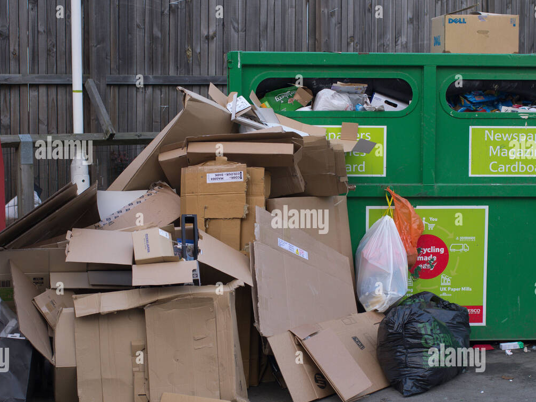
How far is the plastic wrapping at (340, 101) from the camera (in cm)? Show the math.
Endpoints: (313, 100), (368, 99)
Physical size: about 34.7 cm
Size in pixels = sqrt((368 - 313)^2 + (100 - 99)^2) = 55 px
Focal length: about 620 px
Depth = focal length * physical size / size in pixels = 620 * 34.7 / 55 = 391.2 cm
